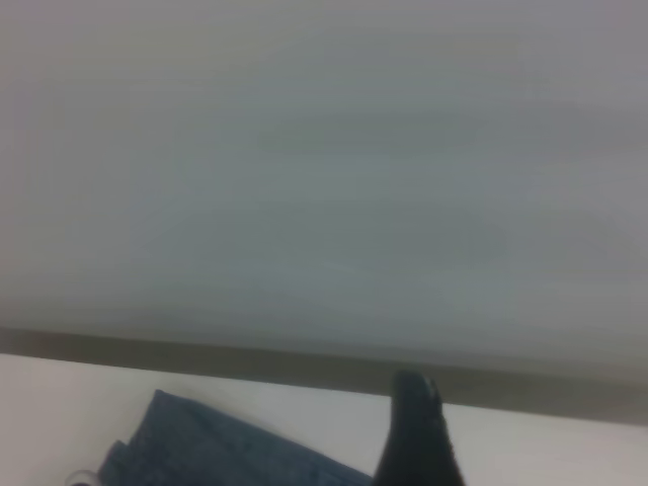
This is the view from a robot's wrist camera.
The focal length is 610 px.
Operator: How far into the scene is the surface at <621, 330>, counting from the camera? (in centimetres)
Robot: 57.8 cm.
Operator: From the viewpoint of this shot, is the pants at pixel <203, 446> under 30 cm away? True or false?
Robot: False.
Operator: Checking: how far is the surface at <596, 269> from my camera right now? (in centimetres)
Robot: 54.0 cm.
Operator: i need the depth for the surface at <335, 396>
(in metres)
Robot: 0.616 m.
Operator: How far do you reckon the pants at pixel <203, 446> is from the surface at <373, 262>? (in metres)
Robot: 0.247 m.
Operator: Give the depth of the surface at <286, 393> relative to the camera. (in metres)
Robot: 0.627 m.
